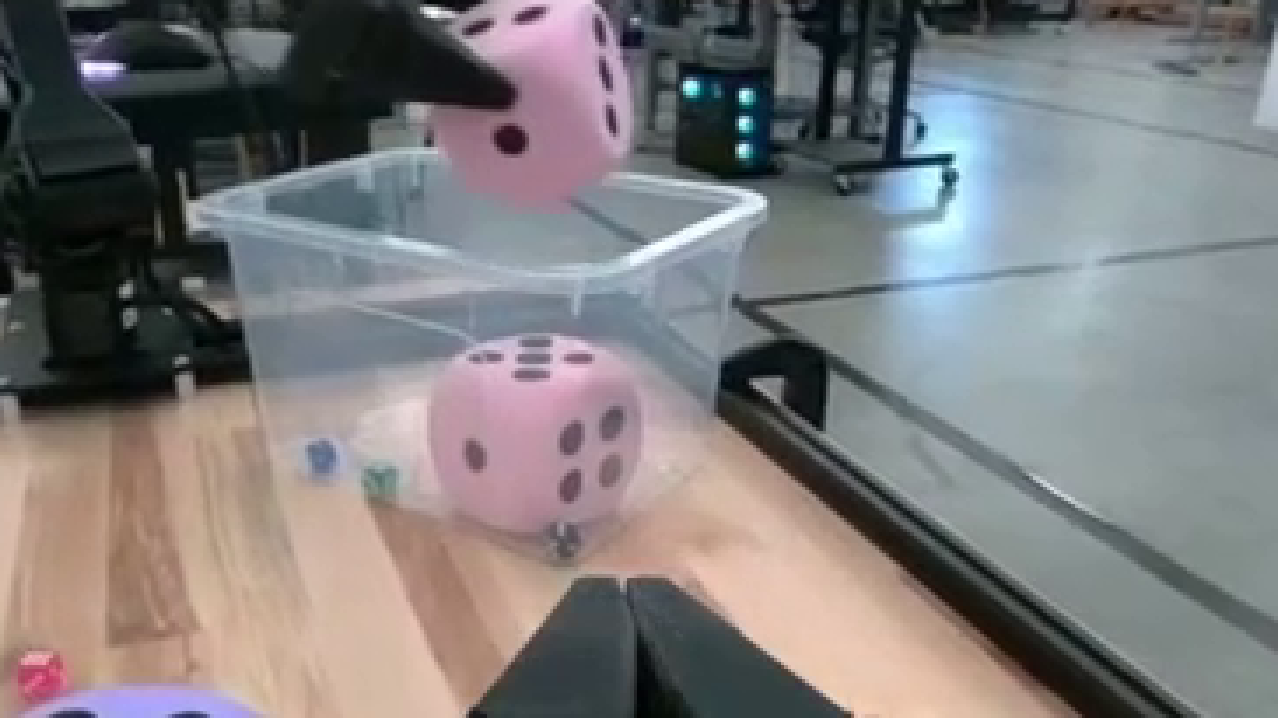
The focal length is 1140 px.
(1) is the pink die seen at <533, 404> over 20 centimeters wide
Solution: No
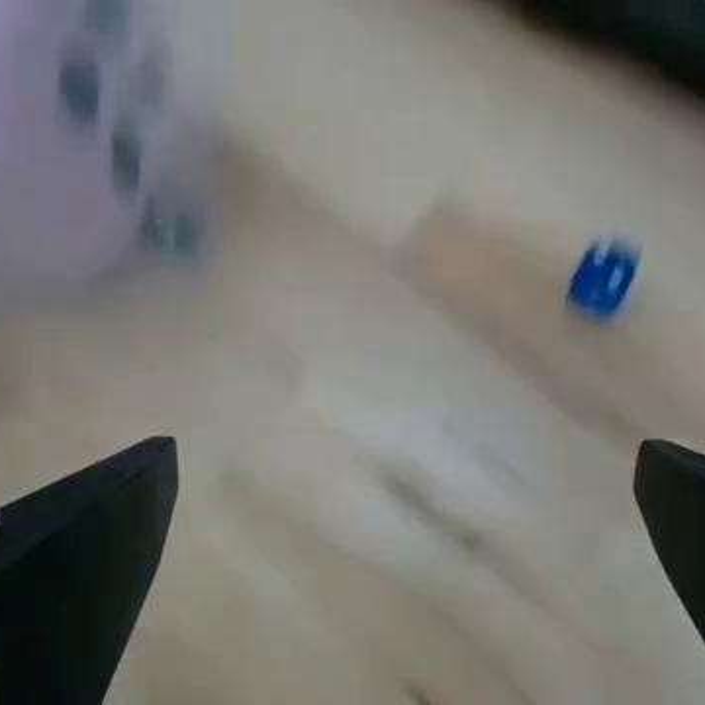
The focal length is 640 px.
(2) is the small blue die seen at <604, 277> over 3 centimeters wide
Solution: No
